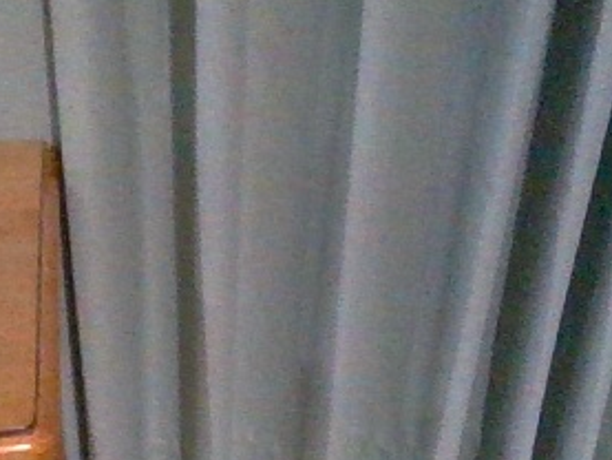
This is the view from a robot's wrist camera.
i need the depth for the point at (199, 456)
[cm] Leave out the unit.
88.1
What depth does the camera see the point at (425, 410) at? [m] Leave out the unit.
0.943
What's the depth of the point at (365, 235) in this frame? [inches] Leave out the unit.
32.1
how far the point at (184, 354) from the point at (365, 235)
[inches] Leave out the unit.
8.3
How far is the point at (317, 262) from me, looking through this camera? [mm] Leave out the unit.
841
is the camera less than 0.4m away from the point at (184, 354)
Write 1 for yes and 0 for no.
0
